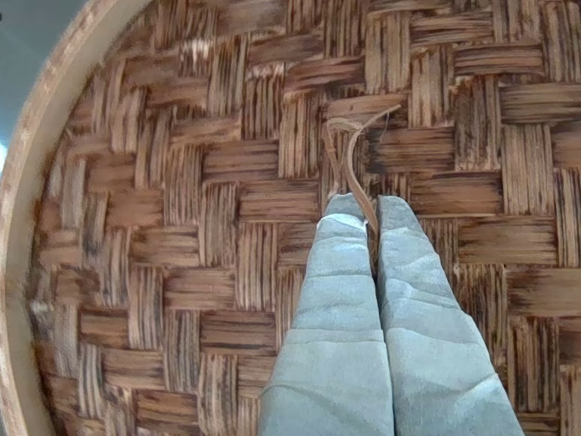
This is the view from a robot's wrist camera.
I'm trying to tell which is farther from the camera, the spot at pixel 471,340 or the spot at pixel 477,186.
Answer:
the spot at pixel 477,186
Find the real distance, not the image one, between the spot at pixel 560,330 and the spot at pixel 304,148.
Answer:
93mm
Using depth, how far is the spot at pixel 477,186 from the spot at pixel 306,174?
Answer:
53mm
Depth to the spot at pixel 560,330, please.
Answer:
130mm
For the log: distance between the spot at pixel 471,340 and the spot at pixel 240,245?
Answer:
92mm
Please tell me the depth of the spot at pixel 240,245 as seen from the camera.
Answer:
163mm
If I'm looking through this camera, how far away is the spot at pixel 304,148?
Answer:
160mm
